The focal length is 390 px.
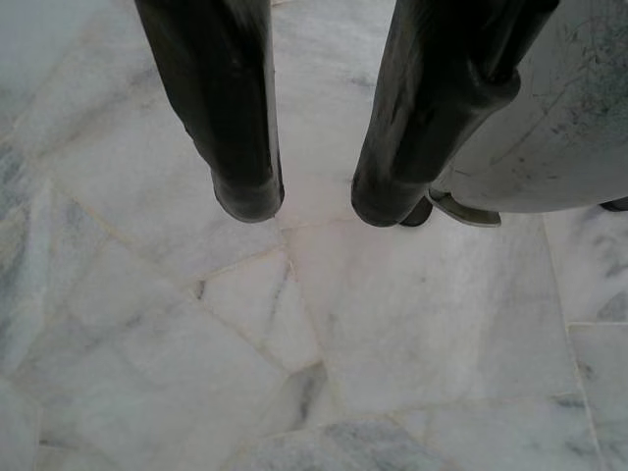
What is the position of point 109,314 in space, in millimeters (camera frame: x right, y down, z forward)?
(-347, 134, 646)

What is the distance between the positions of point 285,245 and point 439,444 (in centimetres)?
40.0

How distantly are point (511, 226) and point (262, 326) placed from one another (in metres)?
0.42

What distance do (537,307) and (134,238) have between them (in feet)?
2.14

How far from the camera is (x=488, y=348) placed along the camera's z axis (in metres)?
0.60

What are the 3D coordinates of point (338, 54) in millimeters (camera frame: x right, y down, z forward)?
(34, -278, 592)

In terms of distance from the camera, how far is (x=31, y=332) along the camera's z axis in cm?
65.8

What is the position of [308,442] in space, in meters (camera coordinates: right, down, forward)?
(-0.012, 0.338, 0.629)

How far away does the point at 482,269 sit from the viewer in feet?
1.96

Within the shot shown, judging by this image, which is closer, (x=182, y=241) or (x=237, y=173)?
(x=237, y=173)

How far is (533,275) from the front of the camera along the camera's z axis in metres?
0.59

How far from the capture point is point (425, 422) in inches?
24.13

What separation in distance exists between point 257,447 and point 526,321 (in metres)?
0.48

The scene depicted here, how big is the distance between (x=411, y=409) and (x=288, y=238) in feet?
1.10

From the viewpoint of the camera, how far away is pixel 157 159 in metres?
0.63

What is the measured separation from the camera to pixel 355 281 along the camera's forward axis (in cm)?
61.4

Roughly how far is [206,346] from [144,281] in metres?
0.15

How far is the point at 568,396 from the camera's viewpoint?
59.5 centimetres

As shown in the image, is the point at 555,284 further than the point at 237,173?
Yes

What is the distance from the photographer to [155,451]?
64.9 centimetres
